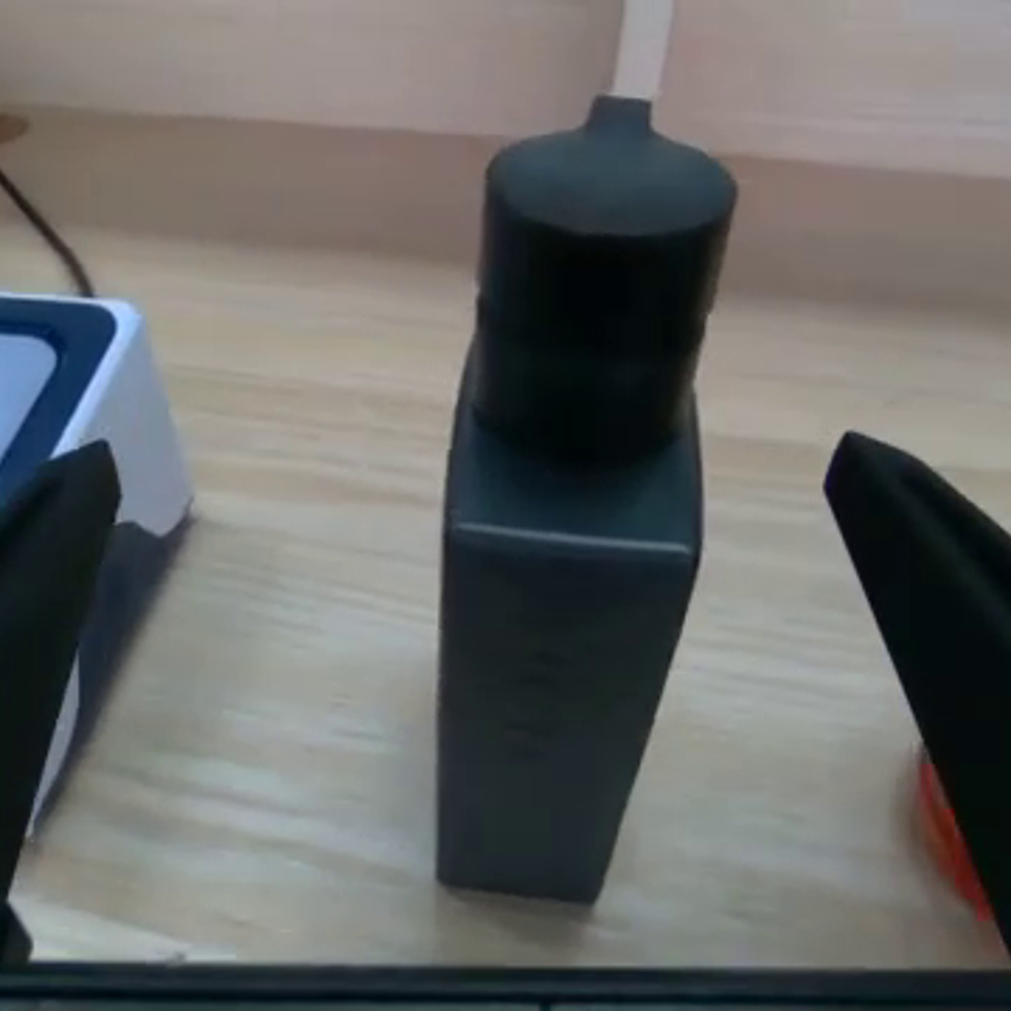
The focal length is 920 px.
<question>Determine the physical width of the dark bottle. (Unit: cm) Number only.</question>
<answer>3.4</answer>
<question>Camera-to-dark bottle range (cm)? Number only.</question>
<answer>12.3</answer>
